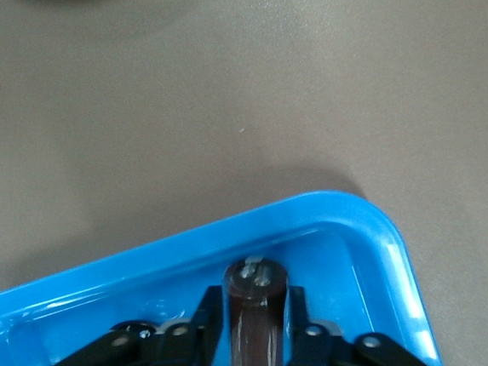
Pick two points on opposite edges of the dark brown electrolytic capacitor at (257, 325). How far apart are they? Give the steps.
Real size ~ 2.4 cm
Opposite edges: (230, 325), (283, 325)
Size in pixels = 283 - 230 = 53 px
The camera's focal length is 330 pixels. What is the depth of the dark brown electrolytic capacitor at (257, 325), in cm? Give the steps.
Depth = focal length * real size / size in pixels = 330 * 2.4 / 53 = 14.9 cm
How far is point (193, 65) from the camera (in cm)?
17.4
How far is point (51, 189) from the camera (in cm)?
19.1
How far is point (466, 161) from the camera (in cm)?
16.5
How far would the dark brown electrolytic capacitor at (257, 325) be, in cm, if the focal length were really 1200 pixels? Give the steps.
Depth = focal length * real size / size in pixels = 1200 * 2.4 / 53 = 54.3 cm
